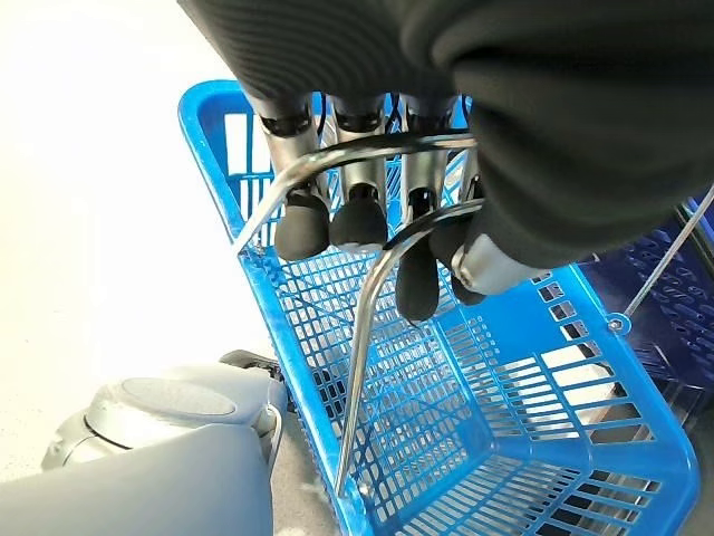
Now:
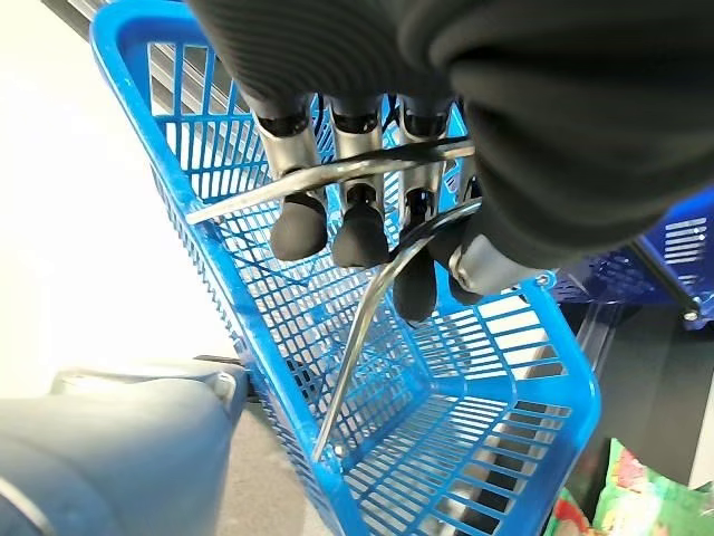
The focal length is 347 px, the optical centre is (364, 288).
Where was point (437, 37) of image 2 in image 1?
on the gripper
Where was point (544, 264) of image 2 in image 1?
on the gripper
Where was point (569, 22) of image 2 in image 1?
on the gripper
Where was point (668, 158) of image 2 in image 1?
on the gripper
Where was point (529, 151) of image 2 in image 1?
on the gripper
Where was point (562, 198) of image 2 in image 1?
on the gripper
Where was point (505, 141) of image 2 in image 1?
on the gripper
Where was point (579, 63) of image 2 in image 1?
on the gripper
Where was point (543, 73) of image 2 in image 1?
on the gripper
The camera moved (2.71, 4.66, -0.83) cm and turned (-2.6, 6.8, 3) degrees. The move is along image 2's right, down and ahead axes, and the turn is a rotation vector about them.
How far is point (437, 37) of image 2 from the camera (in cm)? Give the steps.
In image 1: it moves with the camera, so can't triangulate
Depth ≈ 5.5 cm
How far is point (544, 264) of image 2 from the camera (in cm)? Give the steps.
In image 1: it moves with the camera, so can't triangulate
Depth ≈ 8.2 cm
